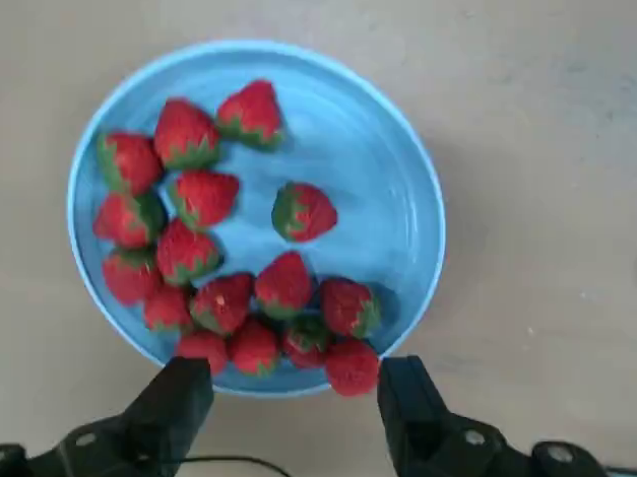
### Quick one: depth of the blue plate seen at (371,167)? I need it in cm. Tell me briefly.
Approximately 21.1 centimetres.

### Let me check the distance from the blue plate seen at (371,167) to the spot at (317,427). I need it in cm. Tell me briefly.
Just about 19.4 centimetres.

### Now find how far the spot at (25,86) is from the spot at (190,344). I need it in cm. Tell me briefly.
Close to 16.3 centimetres.

### Is the spot at (317,427) nearer the camera than the spot at (486,177), or is it the reverse? Tell me briefly.
The spot at (486,177), it seems.

### How much distance separates the camera from the spot at (57,25)? I need it in cm. Answer in a sentence.
The spot at (57,25) sits about 19.6 centimetres away.

### Depth reading at the spot at (438,173)? I need it in cm. Answer in a sentence.
The camera is 21.7 centimetres from the spot at (438,173).

### How far is the spot at (75,338) from me, looking through this camera? I need it in cm. Answer in a sentence.
It's roughly 26.3 centimetres from the lens.

### distance camera the spot at (190,344)
I need it in cm. Answer in a sentence.
Its depth is about 22.5 centimetres.

